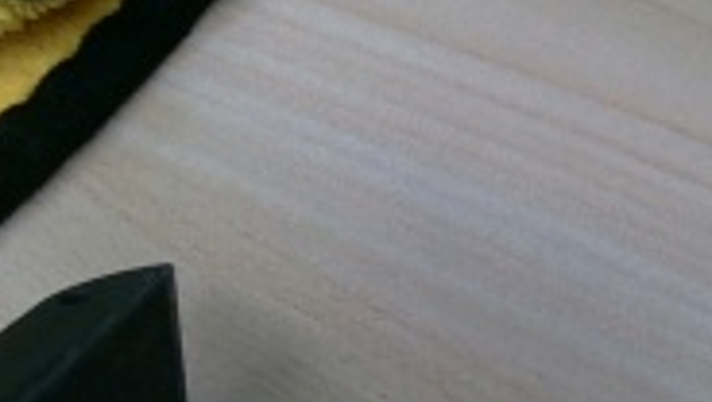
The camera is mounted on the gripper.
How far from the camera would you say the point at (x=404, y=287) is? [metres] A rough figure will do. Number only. 0.11
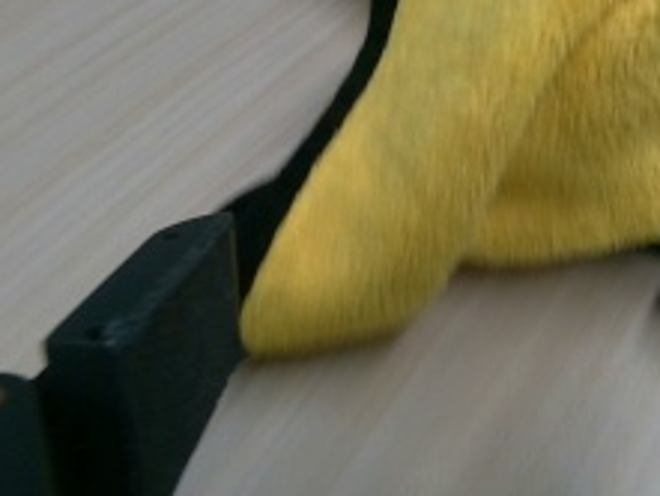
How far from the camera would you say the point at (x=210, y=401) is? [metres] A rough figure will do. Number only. 0.09
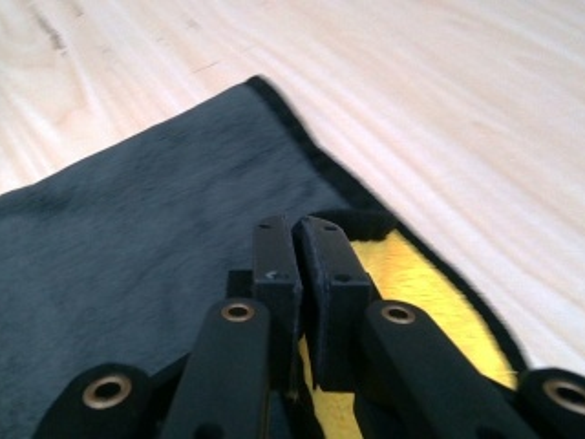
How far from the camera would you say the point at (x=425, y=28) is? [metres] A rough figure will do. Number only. 0.27
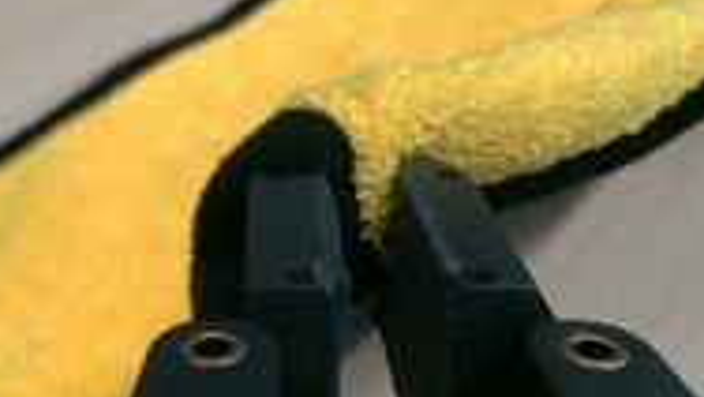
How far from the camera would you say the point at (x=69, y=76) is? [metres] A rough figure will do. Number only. 0.30
